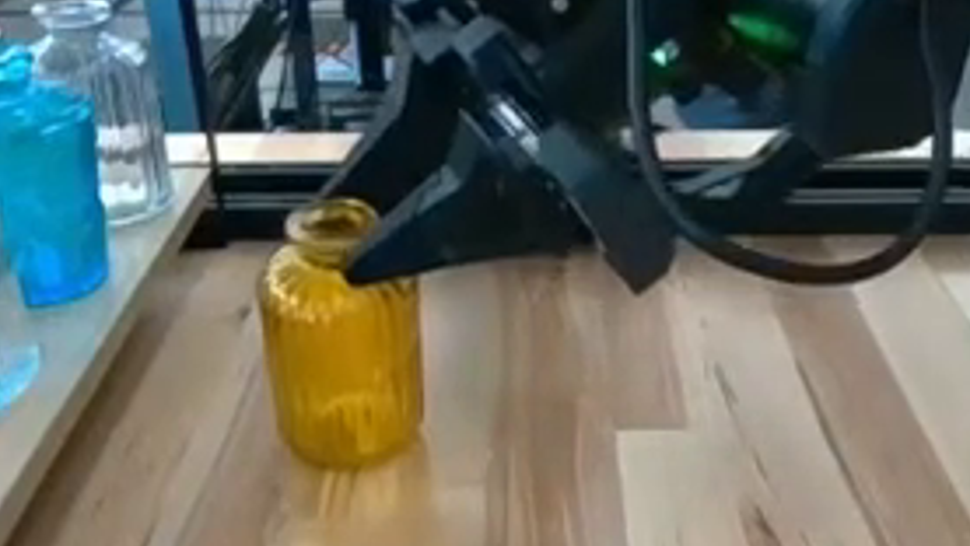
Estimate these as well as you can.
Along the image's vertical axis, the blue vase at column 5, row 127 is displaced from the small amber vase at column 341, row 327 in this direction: up.
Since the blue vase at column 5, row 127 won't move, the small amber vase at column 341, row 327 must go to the left in the image to meet it.
